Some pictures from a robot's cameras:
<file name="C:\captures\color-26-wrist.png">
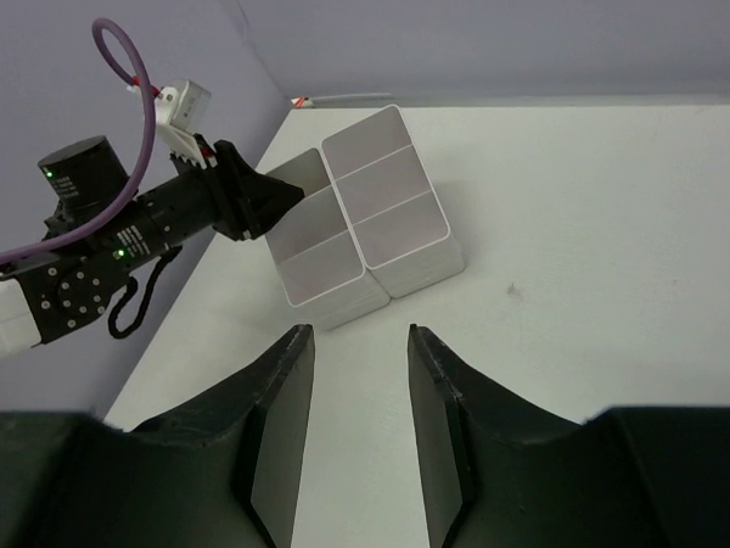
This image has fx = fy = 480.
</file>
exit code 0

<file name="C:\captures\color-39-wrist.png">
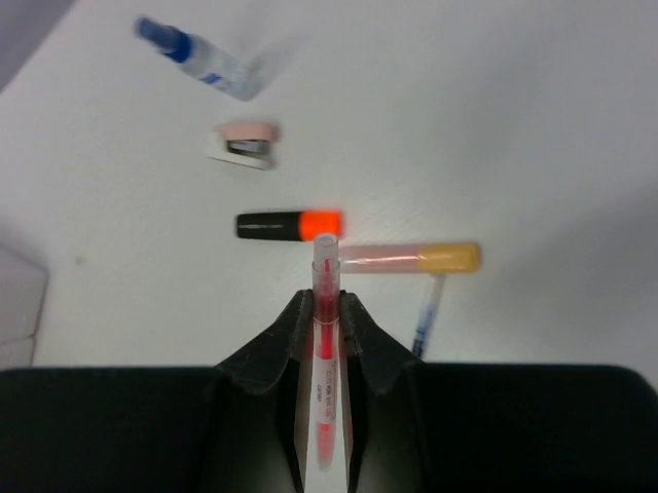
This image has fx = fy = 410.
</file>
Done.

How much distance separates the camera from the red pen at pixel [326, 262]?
Judging by eye, the red pen at pixel [326, 262] is 5.3 in from the camera.
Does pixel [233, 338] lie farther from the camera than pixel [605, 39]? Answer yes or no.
Yes
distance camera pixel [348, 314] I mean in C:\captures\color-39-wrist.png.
The camera's distance to pixel [348, 314] comes out to 4.5 in.
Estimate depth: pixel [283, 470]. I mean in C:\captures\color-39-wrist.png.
In camera coordinates, pixel [283, 470] has a depth of 2.7 in.
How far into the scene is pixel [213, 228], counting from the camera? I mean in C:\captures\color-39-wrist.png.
The distance between the lens and pixel [213, 228] is 16.4 in.
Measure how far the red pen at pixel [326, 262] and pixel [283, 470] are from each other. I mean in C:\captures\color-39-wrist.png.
Going straight from the red pen at pixel [326, 262] to pixel [283, 470] covers 2.9 in.
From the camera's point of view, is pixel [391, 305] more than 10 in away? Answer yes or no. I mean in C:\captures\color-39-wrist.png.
Yes
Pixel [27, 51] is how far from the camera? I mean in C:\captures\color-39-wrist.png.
Pixel [27, 51] lies at roughly 20.3 in from the camera.
